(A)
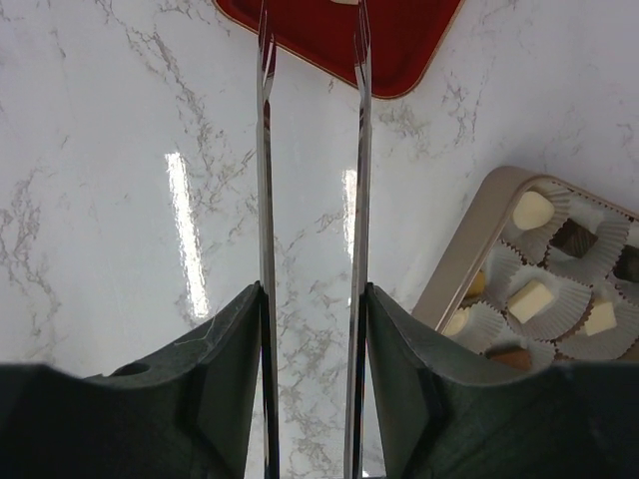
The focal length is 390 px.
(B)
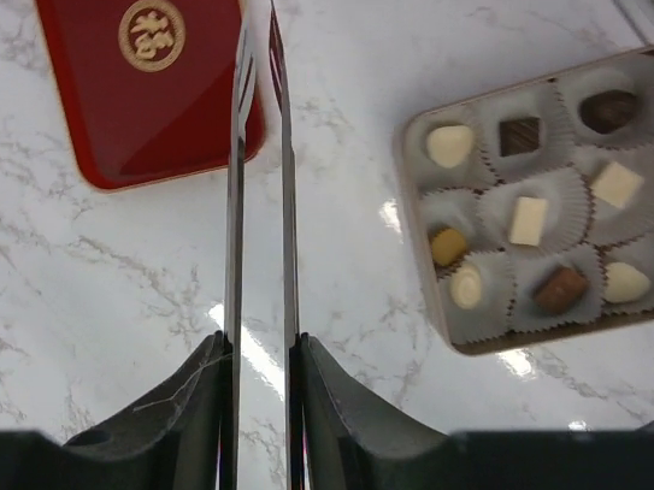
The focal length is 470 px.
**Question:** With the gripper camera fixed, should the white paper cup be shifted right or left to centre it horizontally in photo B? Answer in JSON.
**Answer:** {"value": "left"}

